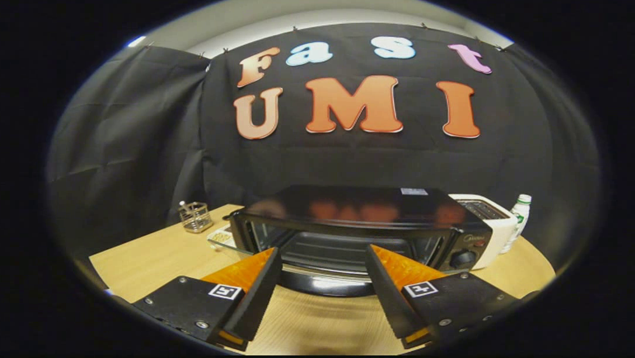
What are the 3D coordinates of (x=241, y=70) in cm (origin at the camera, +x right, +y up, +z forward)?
(-32.1, 53.3, 69.7)

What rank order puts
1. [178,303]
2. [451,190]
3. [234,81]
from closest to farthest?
1. [178,303]
2. [451,190]
3. [234,81]

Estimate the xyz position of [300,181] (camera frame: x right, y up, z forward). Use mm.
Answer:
(-62, -10, 735)

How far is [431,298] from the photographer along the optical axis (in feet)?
0.202

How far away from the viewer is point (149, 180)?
24.51 inches

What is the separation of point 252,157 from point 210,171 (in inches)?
12.34

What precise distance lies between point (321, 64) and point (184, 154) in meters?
0.765

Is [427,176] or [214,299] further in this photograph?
[427,176]

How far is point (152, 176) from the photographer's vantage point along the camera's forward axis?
2.099 feet

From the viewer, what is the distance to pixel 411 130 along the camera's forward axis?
0.543m

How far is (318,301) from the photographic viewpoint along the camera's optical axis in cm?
22.9

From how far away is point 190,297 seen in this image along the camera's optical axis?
5.9cm

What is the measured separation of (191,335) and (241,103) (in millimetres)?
854

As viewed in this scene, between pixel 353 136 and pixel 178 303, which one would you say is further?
pixel 353 136

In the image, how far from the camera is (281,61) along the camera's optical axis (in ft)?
2.077

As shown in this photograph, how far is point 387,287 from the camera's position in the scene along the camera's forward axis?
0.282 feet

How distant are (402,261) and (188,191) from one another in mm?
1026

